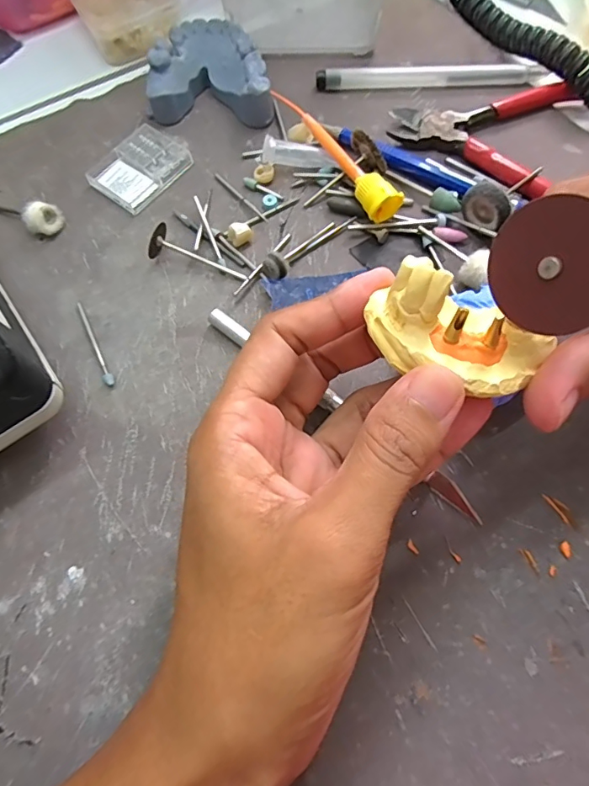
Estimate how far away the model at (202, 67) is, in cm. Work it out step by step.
Opposite edges: (146, 82), (270, 82)
Actual size: about 6.7 cm
Apparent size = 270 - 146 = 124 px
Focal length: about 480 px
Depth = focal length * actual size / apparent size = 480 * 6.7 / 124 = 25.9 cm
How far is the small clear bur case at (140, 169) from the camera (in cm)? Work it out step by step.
Opposite edges: (108, 199), (177, 137)
Actual size: about 4.8 cm
Apparent size = sqrt((177 - 108)^2 + (199 - 137)^2) = 93 px
Depth = focal length * actual size / apparent size = 480 * 4.8 / 93 = 24.8 cm
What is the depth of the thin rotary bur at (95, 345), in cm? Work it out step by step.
Opposite edges: (76, 305), (113, 387)
Actual size: about 4.0 cm
Apparent size = sqrt((113 - 76)^2 + (387 - 305)^2) = 90 px
Depth = focal length * actual size / apparent size = 480 * 4.0 / 90 = 21.3 cm
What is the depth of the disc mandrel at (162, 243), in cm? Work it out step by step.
Opposite edges: (157, 225), (244, 281)
Actual size: about 4.8 cm
Apparent size = sqrt((244 - 157)^2 + (281 - 225)^2) = 103 px
Depth = focal length * actual size / apparent size = 480 * 4.8 / 103 = 22.4 cm
